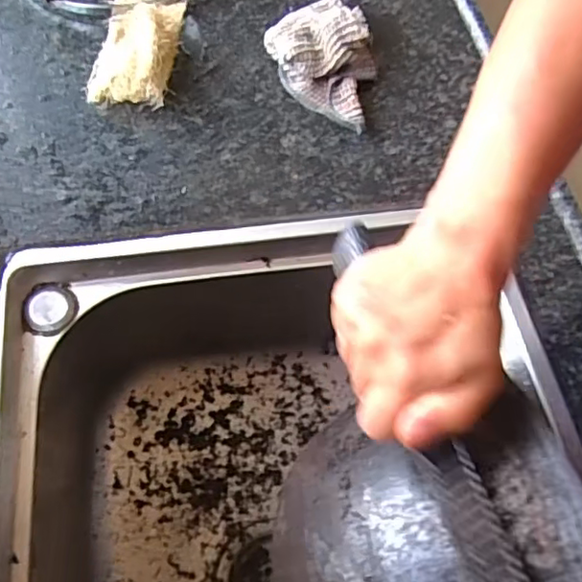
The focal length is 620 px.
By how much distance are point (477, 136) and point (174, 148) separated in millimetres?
264

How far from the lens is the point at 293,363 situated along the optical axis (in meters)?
0.640

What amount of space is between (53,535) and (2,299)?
302mm

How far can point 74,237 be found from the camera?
46.4 centimetres

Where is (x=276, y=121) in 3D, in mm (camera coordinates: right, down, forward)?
(-13, -151, 534)

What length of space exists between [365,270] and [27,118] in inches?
13.69

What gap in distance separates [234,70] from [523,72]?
306 millimetres

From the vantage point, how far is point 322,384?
25.11 inches

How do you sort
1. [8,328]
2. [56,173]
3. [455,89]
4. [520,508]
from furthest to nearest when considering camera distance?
[455,89] → [56,173] → [8,328] → [520,508]

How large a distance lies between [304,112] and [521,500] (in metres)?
0.360

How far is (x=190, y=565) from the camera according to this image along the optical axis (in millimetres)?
558

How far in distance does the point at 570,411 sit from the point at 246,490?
0.953ft

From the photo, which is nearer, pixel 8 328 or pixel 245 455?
pixel 8 328

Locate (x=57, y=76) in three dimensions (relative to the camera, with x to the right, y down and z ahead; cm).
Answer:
(-21.6, -19.8, 53.6)

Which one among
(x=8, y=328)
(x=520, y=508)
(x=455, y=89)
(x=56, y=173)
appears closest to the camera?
(x=520, y=508)

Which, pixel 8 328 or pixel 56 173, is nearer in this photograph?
pixel 8 328

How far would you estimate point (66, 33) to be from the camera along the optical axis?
1.856 ft

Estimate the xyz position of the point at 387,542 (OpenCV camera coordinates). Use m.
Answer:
(0.046, 0.121, 0.318)

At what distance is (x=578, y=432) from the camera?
1.464 ft

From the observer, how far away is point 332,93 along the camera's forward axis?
21.35 inches

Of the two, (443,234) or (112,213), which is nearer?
(443,234)

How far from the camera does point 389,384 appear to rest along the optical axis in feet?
1.006

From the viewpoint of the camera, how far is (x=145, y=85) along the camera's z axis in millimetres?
501
